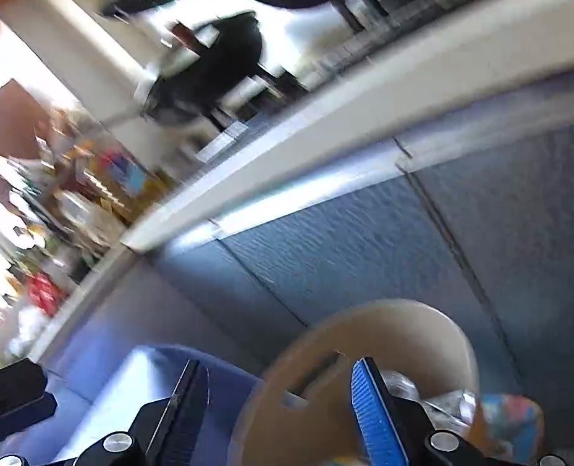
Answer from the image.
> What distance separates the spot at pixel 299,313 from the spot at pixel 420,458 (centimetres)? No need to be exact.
56 centimetres
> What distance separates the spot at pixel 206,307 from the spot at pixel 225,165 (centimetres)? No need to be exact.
56 centimetres
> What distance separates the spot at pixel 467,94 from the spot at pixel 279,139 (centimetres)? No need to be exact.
17 centimetres
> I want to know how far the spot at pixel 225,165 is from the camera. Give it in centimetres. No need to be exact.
43 centimetres
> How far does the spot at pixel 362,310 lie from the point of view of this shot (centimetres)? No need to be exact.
32 centimetres
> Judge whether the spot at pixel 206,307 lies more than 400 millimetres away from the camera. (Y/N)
Y
